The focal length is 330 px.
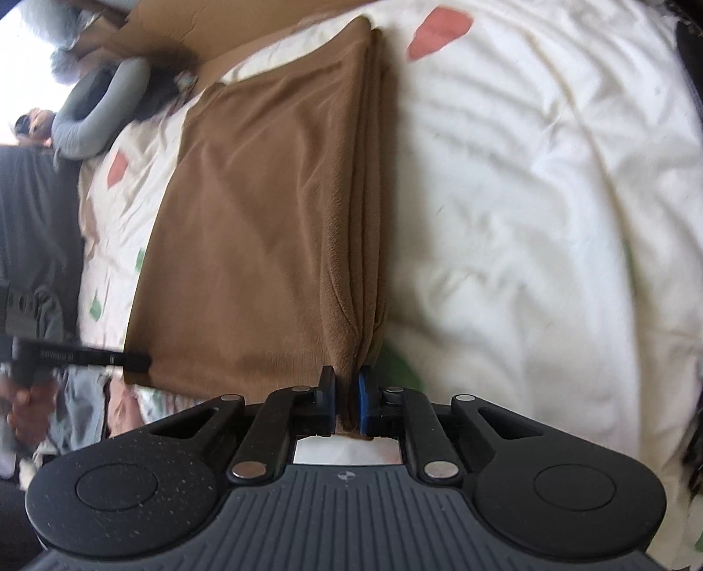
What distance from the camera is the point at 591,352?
0.124 meters

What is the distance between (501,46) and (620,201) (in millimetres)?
144

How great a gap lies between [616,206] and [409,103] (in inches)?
6.19

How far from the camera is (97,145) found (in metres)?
0.470

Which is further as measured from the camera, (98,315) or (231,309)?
(98,315)

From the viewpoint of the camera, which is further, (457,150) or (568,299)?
(457,150)

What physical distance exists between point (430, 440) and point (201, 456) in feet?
0.169

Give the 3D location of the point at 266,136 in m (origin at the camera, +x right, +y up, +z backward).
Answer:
(-0.066, 0.129, -0.235)

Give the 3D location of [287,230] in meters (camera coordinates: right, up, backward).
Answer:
(-0.039, 0.042, -0.203)

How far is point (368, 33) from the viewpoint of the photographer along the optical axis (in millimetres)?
214

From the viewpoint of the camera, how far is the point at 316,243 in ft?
0.598

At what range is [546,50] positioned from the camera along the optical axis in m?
0.146

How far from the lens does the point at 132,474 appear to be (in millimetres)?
49

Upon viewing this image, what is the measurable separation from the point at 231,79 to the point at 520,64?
36.6 centimetres

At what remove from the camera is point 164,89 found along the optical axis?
1.548 ft

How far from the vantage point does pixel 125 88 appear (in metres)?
0.424

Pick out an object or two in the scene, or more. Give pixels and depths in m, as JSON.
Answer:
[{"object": "grey neck pillow", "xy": [101, 114], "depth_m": 0.425}, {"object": "duvet", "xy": [549, 220], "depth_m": 0.146}]

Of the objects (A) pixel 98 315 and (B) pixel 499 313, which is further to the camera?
(A) pixel 98 315
